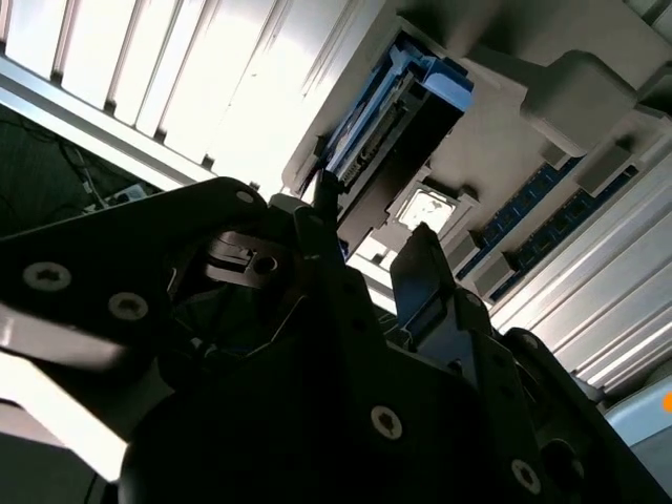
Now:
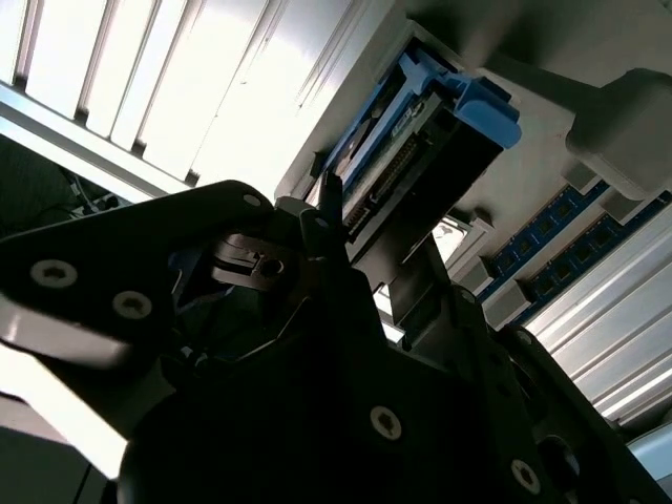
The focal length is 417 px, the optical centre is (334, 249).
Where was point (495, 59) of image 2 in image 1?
[475, 50]
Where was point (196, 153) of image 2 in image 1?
[212, 140]
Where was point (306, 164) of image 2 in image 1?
[310, 146]
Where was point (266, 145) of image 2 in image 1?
[274, 131]
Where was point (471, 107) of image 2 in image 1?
[436, 79]
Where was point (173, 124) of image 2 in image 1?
[192, 113]
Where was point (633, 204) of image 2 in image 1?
[602, 177]
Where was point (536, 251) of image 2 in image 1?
[516, 222]
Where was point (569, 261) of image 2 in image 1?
[549, 233]
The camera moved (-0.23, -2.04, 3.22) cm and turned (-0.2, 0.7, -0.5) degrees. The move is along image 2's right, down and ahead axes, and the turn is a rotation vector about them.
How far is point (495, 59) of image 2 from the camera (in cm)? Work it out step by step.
Match in image 1: (475, 50)
Lens distortion: small
With the camera's turn undone = (475, 50) rotated by (0.2, -0.7, 0.5) degrees = (471, 50)
Parallax in x = 471 - 495 = -24 px
Pixels from centre = 471 - 334 = 137 px
Depth = (focal length * move right - pixels from centre * move ahead) / parallax = (417 * (-0.23) - 137 * 3.22) / (-24) = (-95.91 - 441.14) / (-24) = -537.05 / (-24) = 22.4 cm
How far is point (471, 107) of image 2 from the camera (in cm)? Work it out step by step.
Match in image 1: (436, 79)
Lens distortion: small
With the camera's turn undone = (436, 79) rotated by (0.2, -0.7, 0.5) degrees = (432, 79)
Parallax in x = 432 - 471 = -39 px
Pixels from centre = 432 - 334 = 98 px
Depth = (focal length * move right - pixels from centre * move ahead) / parallax = (417 * (-0.23) - 98 * 3.22) / (-39) = (-95.91 - 315.56) / (-39) = -411.47 / (-39) = 10.6 cm
